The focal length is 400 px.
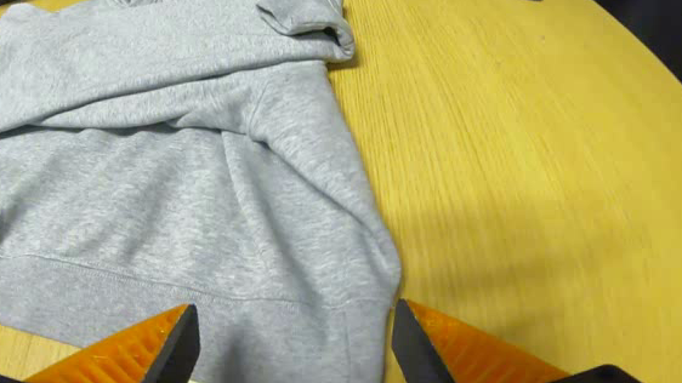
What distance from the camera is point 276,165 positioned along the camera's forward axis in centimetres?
22.1

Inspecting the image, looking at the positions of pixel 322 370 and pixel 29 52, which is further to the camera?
pixel 29 52

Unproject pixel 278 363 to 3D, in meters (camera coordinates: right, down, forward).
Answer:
(-0.025, 0.088, 0.158)

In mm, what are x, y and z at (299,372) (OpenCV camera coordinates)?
(-16, 92, 156)

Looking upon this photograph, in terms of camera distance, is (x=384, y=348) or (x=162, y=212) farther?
(x=162, y=212)

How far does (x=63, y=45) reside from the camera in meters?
0.26

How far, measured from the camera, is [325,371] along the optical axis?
6.16 inches

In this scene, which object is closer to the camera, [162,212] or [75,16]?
[162,212]

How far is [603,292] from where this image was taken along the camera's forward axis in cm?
18.2

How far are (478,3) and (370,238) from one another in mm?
359

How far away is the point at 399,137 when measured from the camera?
247mm

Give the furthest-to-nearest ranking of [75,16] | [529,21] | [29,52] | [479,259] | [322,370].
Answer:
[529,21]
[75,16]
[29,52]
[479,259]
[322,370]

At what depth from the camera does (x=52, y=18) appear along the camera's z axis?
279 millimetres

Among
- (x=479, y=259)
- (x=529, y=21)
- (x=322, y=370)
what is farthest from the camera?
(x=529, y=21)

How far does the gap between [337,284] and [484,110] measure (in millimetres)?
178

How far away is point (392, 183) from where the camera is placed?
8.86 inches

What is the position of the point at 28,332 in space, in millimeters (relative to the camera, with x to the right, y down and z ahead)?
(-164, 95, 147)

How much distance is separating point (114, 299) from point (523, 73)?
13.86 inches

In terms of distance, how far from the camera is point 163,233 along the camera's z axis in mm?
194

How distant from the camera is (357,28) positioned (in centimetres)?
33.1

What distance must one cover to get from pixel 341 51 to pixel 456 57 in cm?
10.6

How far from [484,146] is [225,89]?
0.573ft

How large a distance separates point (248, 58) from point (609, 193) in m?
0.27
